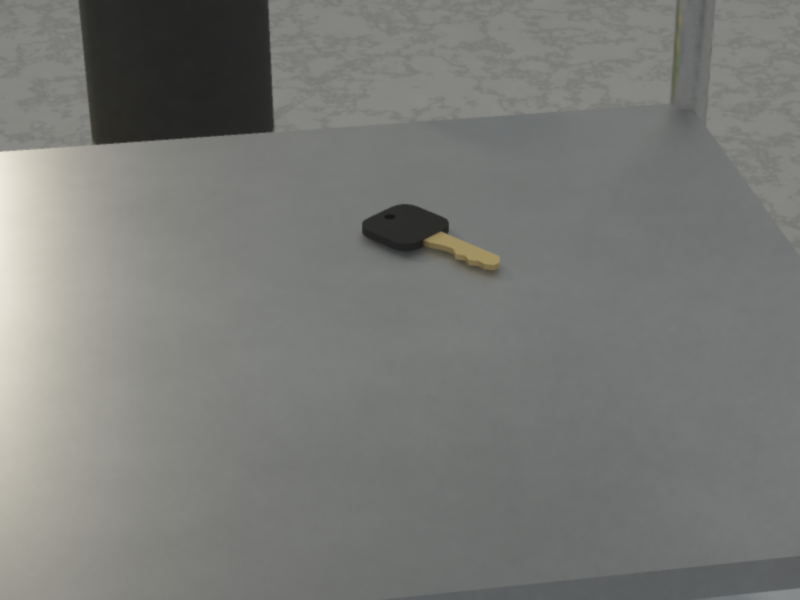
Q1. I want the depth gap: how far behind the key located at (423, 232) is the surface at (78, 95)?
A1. 2.684 m

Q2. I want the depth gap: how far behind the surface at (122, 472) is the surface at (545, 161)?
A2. 0.175 m

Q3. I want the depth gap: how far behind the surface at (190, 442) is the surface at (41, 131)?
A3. 2.658 m

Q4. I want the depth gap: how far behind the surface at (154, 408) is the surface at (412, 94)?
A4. 2.763 m

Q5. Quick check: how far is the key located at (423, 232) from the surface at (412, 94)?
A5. 2.694 m

